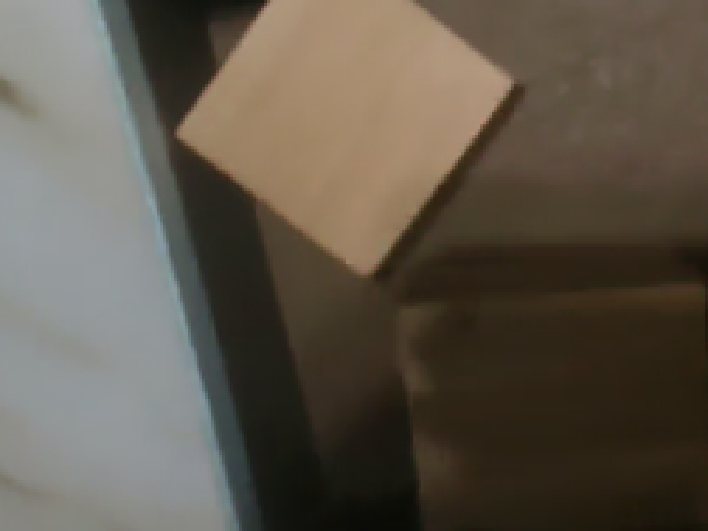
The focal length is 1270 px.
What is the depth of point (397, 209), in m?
0.252
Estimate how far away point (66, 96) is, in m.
0.304
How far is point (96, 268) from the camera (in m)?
0.310
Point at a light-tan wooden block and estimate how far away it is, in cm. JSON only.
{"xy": [352, 96], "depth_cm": 24.9}
